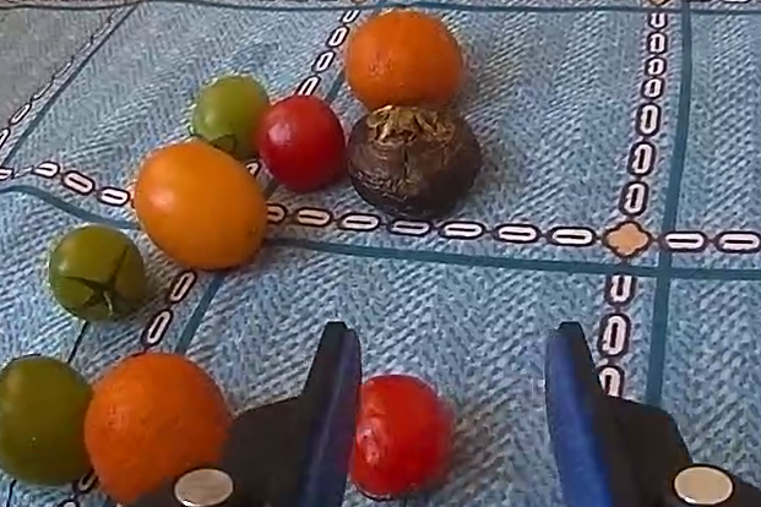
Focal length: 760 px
### In OpenGL-style texture coordinates with v = 0 at the bottom of the image, which has the smaller v, the red tomato @ (403, 430) or the dark brown fruit @ (409, 159)?
the red tomato

### In pixel coordinates with the origin at the top-left and y increasing downward, which has the larger y value: the red tomato @ (403, 430) or the dark brown fruit @ (409, 159)?
the red tomato

